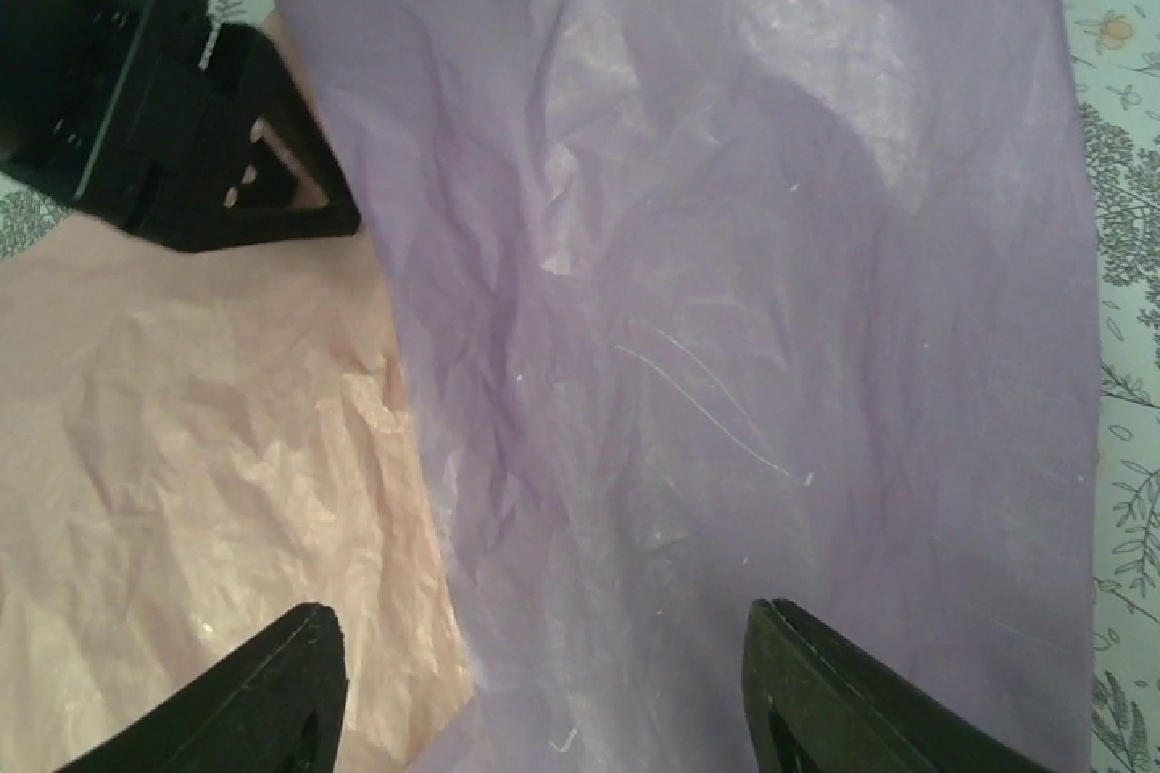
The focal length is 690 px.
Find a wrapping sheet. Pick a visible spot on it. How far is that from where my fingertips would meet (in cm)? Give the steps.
Where the fingertips would meet: pixel (551, 638), depth ≈ 9.5 cm
Wrapping sheet: pixel (727, 205), depth ≈ 25.7 cm
Forward = object depth − fingertip depth = 25.7 − 9.5 = 16.2 cm
Right of the fingertips ≈ 6.9 cm
Down from the fingertips ≈ -10.4 cm
Distance = √(forward² + right² + down²) = √(16.2² + 6.9² + (-10.4)²) = 20.5 cm
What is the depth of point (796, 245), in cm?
25.7
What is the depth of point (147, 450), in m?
0.254
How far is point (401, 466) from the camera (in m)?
0.243
